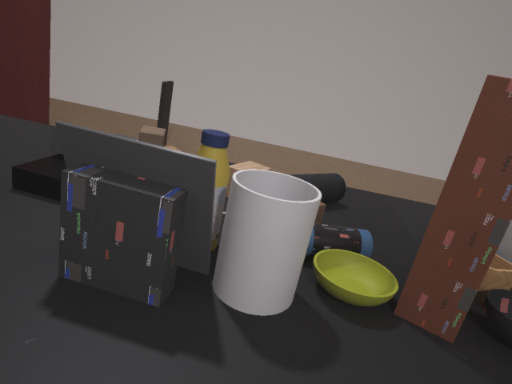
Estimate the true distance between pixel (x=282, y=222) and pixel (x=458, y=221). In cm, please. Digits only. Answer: 16
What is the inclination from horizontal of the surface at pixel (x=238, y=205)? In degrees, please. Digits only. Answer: 90
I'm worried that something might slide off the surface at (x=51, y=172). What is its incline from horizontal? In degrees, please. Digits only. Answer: 0
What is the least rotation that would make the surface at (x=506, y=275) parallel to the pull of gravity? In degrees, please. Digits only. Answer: 2
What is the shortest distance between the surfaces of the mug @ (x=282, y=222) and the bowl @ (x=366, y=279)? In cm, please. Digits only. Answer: 2
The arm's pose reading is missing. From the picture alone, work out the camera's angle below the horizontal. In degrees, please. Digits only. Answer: 19
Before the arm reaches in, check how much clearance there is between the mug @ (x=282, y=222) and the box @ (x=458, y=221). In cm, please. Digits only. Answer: 11
